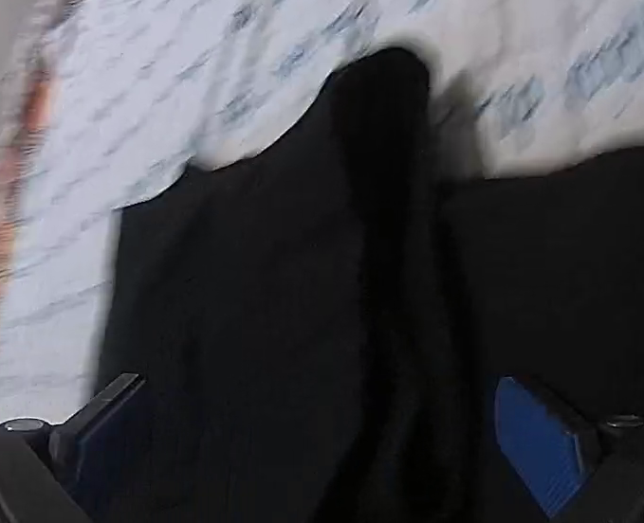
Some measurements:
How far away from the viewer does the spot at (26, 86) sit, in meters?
Around 1.421 meters

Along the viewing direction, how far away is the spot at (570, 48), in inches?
Around 6.3 inches

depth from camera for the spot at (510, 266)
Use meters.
Around 0.154 meters

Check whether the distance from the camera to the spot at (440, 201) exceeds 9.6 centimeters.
Yes

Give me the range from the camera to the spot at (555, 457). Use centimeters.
Around 9.8 centimeters

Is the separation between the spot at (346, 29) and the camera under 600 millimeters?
Yes

